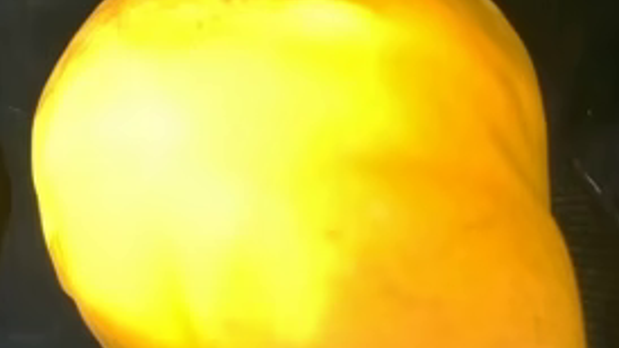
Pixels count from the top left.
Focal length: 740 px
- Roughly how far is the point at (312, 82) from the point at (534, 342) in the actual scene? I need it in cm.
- About 3.4 cm.
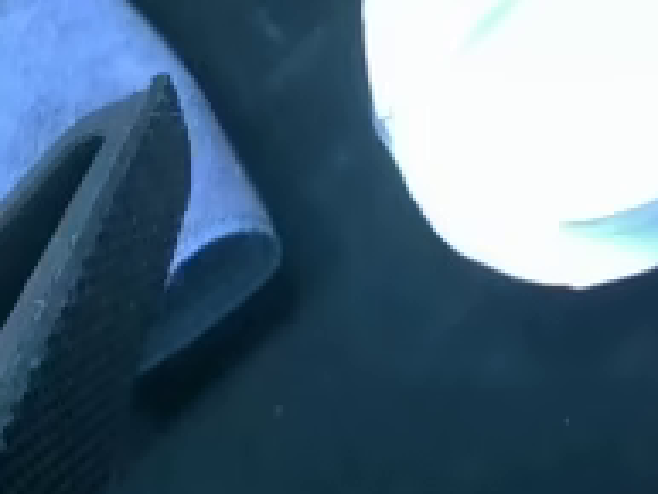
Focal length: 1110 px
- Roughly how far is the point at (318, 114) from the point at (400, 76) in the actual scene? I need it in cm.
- About 5.7 cm.
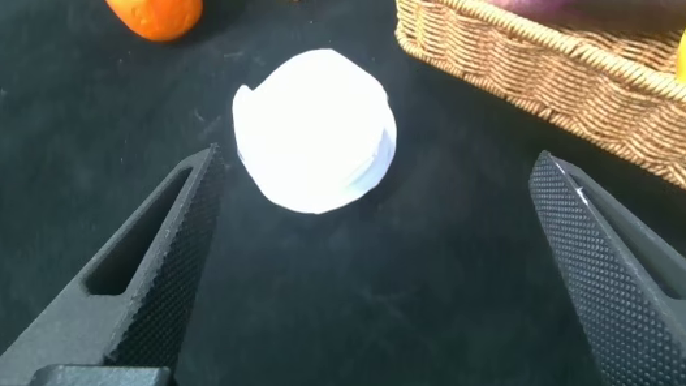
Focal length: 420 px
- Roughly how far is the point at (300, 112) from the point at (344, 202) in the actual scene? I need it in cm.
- About 6.4 cm.
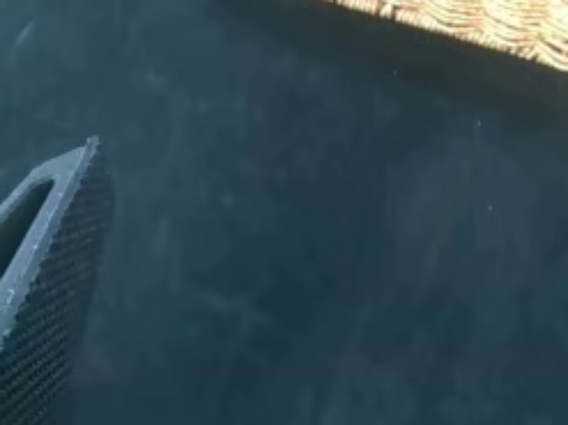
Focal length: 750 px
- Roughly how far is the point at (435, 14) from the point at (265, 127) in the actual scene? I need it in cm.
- About 9.4 cm.
